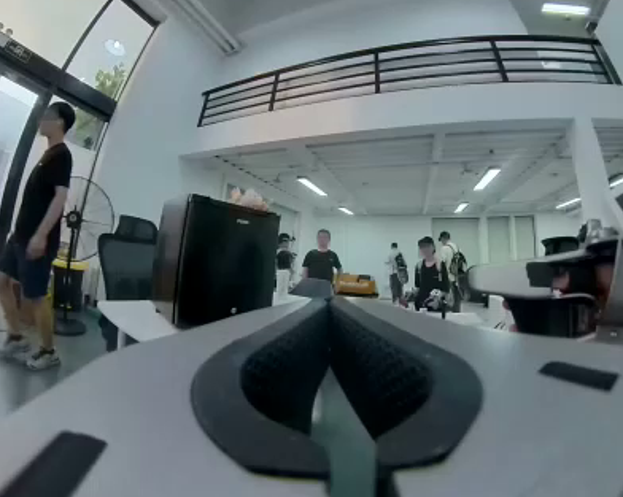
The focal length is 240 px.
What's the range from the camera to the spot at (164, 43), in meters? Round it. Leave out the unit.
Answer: 2.60
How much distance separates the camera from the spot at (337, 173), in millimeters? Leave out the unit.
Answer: 4315
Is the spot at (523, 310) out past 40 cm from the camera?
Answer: no
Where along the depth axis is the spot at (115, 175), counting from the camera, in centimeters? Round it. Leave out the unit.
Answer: 267
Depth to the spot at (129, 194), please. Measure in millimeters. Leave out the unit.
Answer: 2899
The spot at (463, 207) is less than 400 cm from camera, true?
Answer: no
